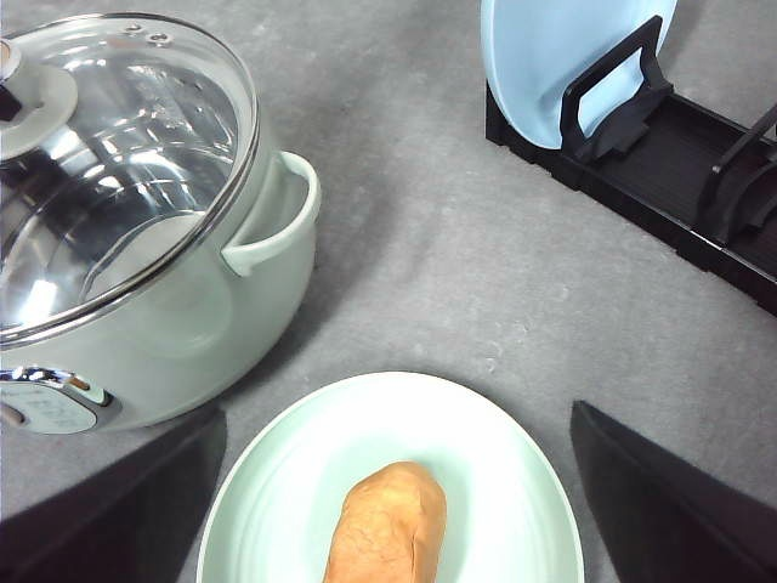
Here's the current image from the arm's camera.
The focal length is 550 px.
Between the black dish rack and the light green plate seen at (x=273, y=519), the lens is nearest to the light green plate.
